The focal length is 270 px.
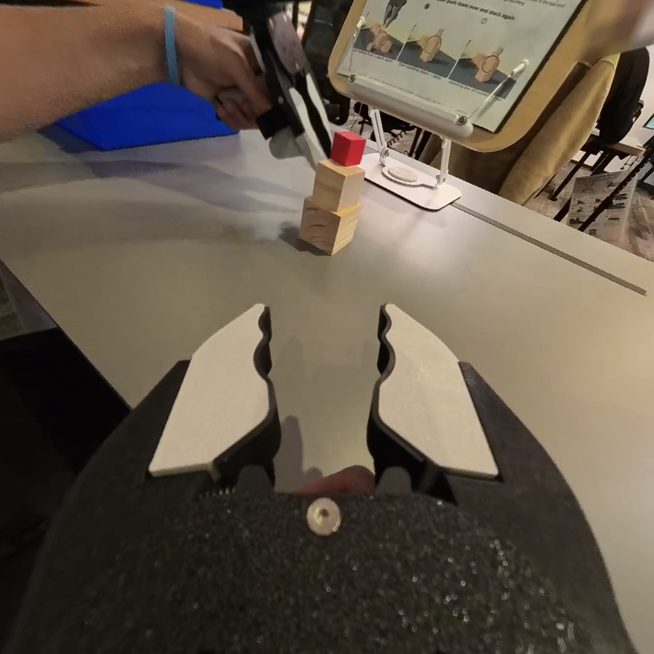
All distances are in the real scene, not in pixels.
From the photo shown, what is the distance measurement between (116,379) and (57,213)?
23.4 cm

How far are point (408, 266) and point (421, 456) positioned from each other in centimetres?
32.0

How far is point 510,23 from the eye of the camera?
1.152 ft

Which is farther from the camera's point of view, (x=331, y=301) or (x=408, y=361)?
(x=331, y=301)

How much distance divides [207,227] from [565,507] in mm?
366

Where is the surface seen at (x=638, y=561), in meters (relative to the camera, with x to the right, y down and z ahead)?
(0.198, 0.149, 0.174)

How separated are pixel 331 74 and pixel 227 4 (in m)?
0.255

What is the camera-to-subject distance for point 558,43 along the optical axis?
1.099 feet

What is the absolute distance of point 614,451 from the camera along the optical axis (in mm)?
226

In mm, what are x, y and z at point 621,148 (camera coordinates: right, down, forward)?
(1647, -998, 1533)

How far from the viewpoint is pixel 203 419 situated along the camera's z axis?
71 millimetres

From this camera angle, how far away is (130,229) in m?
0.296

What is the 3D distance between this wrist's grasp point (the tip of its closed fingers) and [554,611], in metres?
0.120

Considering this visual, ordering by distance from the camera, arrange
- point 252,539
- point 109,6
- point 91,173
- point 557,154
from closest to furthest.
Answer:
point 252,539
point 109,6
point 91,173
point 557,154

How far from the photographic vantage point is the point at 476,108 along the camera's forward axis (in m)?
0.378

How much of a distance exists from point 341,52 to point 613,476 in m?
0.649

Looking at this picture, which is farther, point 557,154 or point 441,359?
point 557,154

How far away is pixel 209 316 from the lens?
238 mm

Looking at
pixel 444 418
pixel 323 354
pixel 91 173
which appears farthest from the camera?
pixel 91 173

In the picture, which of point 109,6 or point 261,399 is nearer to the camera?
point 261,399

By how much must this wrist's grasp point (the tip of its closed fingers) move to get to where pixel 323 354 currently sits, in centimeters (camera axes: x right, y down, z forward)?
(-0.3, 3.3, 9.2)

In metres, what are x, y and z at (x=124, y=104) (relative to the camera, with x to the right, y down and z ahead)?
(-0.282, -0.310, 0.382)

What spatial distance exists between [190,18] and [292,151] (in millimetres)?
154

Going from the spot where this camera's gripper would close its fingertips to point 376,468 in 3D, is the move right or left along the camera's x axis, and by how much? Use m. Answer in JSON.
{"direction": "right", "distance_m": 0.033}

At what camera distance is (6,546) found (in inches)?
8.44

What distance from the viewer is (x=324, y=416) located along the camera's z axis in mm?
199

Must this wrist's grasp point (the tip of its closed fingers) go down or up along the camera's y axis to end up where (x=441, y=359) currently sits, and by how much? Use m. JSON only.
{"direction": "down", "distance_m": 0.021}
